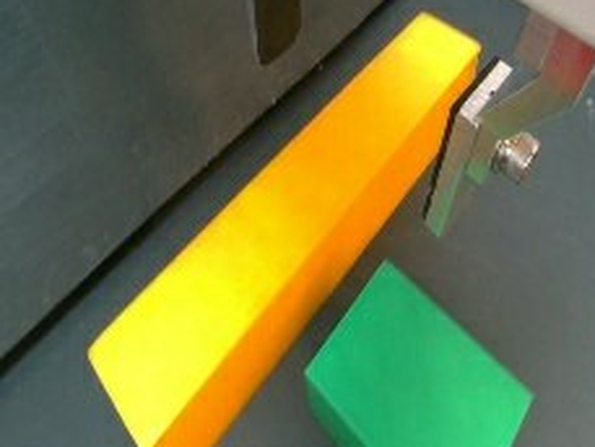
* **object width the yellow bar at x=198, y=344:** 5.3cm
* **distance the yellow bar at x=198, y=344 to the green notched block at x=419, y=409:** 7.4cm
